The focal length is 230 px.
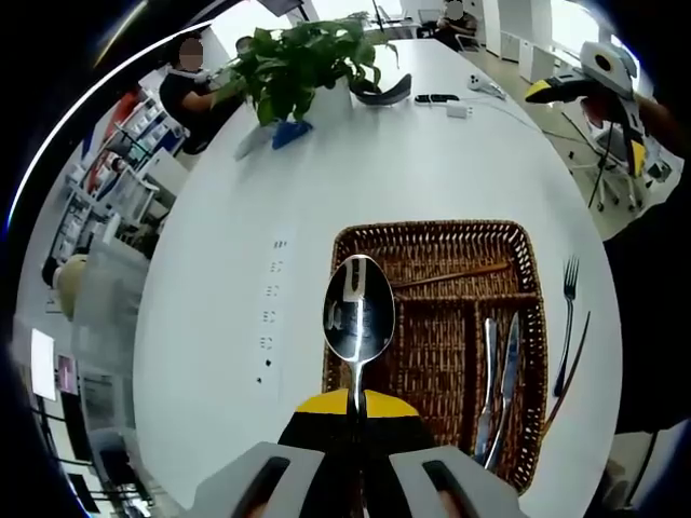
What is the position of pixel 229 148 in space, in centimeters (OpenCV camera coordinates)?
(-46.2, -47.4, 61.8)

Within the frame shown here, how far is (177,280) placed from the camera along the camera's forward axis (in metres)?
0.446

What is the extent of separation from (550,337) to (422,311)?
0.629ft

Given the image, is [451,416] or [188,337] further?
[188,337]

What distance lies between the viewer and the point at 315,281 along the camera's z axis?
1.103ft

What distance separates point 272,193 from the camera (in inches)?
17.22

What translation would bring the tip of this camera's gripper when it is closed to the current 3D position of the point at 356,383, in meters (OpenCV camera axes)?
(0.002, 0.002, -0.015)

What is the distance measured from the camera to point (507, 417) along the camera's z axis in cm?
20.1

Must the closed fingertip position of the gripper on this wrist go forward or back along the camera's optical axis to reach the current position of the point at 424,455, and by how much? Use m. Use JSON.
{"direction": "back", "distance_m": 0.070}

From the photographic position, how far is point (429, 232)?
281 mm

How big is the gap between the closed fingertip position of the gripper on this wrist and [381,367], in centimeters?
15.3

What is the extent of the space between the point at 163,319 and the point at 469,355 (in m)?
0.656

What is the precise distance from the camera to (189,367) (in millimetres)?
350

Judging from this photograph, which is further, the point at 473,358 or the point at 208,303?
the point at 208,303

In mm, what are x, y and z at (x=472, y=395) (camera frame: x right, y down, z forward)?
(130, 131, 214)

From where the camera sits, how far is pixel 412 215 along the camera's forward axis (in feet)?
1.095

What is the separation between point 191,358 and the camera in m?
0.355

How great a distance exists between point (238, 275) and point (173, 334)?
9.74 inches

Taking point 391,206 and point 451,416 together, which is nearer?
point 451,416

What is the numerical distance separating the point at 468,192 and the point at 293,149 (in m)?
0.420

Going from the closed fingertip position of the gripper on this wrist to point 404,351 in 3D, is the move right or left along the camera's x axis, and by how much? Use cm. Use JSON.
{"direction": "right", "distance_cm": 5.8}

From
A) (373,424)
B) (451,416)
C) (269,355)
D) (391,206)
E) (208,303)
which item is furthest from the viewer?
(208,303)

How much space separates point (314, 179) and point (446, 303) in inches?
13.46

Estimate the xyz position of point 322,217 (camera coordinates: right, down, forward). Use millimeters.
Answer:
(-62, -108, 376)

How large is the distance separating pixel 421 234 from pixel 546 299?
20.7cm

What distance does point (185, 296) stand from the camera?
0.417 metres

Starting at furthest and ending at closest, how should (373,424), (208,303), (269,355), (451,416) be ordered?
(208,303) → (269,355) → (451,416) → (373,424)
